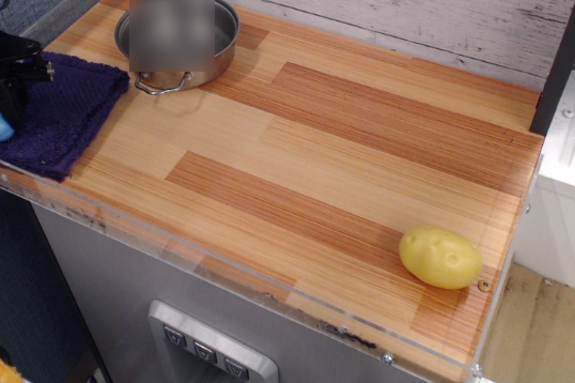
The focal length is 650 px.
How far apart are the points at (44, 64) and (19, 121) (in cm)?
4.9
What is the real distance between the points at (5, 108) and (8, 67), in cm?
3.0
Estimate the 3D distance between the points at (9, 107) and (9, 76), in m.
0.024
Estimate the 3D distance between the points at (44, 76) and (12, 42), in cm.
2.9
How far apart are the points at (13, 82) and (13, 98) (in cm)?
1.1
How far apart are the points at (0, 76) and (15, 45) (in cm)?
2.3
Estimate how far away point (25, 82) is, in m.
0.435
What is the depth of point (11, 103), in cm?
43.6
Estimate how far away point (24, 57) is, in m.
0.414
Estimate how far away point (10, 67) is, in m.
0.430
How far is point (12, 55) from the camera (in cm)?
41.4
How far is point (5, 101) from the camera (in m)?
0.434
